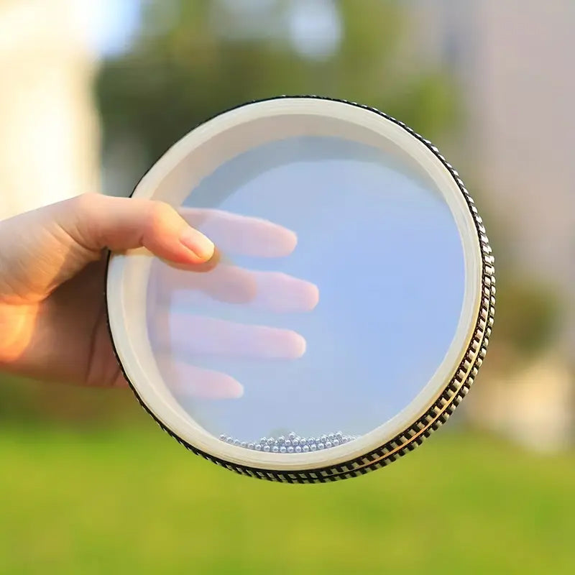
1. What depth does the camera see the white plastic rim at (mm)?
491 millimeters
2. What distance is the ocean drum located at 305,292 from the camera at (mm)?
480 millimeters
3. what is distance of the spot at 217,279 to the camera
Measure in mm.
491 millimeters
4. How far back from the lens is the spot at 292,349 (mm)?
476 millimeters
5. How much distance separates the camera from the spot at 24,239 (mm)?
498 millimeters
